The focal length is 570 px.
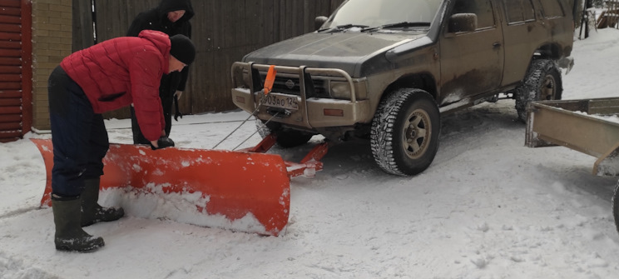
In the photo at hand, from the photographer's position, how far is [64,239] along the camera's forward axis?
154 inches

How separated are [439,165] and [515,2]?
243cm

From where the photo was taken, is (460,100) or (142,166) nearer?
(142,166)

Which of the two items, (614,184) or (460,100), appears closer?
(614,184)

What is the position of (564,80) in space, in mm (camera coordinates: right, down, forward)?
(5071, -1175, 11420)

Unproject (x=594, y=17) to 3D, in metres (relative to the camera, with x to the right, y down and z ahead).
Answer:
(8.74, -3.75, 17.63)

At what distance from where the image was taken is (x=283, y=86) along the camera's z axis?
5.39 meters

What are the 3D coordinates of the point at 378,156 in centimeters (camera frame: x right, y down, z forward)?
(62, 15, 508)

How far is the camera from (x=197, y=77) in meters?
9.44

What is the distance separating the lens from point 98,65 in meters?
3.90

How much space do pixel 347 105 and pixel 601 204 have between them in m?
2.17

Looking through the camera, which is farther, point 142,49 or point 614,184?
point 614,184

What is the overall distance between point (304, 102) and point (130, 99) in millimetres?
1576

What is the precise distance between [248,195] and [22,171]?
2.96 meters

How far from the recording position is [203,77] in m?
9.50

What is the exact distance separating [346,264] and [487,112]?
4856 millimetres

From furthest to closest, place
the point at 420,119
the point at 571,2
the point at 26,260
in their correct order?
the point at 571,2
the point at 420,119
the point at 26,260

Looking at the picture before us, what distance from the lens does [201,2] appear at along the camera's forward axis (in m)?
9.34

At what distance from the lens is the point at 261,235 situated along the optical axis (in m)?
4.15

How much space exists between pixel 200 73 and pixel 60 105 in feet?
18.6

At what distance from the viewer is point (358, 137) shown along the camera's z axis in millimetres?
5562

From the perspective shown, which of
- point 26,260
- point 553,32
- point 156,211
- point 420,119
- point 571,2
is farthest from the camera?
point 571,2

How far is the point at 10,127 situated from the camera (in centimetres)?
683
